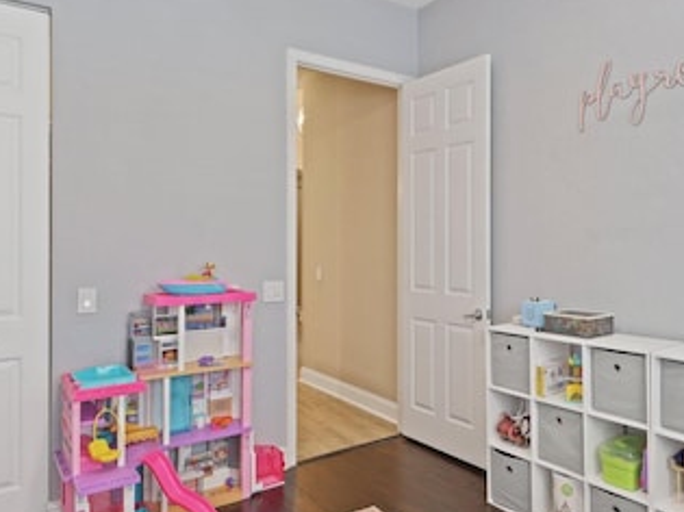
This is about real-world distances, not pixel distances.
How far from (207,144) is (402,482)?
214 centimetres

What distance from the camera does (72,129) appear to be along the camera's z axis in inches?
116

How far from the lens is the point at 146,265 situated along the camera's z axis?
10.3 feet

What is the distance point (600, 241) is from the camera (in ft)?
8.63

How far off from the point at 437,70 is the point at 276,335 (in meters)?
1.97

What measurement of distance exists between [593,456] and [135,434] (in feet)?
6.86

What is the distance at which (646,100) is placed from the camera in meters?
2.38

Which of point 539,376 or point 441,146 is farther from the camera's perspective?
point 441,146

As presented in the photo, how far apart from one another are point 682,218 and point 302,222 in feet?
12.6

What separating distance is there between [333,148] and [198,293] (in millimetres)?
2364

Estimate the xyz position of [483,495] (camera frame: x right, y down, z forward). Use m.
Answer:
(0.77, 1.27, 2.98)

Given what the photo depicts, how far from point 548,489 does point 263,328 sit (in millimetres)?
1756

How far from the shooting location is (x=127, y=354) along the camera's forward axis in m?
3.10

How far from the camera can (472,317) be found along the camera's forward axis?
10.7ft

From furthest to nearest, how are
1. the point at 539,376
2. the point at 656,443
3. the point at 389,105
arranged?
the point at 389,105 → the point at 539,376 → the point at 656,443

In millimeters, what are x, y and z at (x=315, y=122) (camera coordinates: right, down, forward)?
(-186, -1217, 5264)

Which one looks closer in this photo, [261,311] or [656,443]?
[656,443]

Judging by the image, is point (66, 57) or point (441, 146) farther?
point (441, 146)

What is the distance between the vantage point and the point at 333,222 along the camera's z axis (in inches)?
201

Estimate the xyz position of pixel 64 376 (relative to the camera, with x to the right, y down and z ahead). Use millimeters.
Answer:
(-1246, 553, 2955)

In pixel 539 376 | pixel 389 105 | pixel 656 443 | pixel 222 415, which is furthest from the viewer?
pixel 389 105

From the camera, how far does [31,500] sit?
295 centimetres

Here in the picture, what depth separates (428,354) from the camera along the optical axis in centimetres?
364
